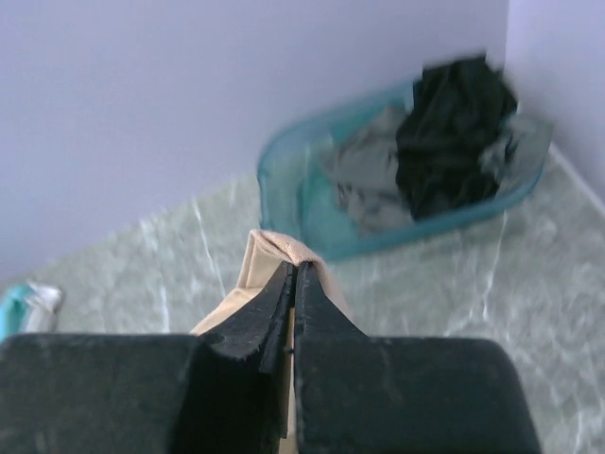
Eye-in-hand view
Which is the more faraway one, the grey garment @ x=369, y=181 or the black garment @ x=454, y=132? grey garment
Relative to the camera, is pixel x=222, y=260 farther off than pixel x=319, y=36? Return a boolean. True
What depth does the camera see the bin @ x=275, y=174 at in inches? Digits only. 23.2
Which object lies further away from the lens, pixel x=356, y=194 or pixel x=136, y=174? pixel x=136, y=174
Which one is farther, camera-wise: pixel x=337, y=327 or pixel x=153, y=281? pixel x=153, y=281
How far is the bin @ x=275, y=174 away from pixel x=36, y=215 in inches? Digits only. 18.5
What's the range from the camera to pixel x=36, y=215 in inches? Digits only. 27.0
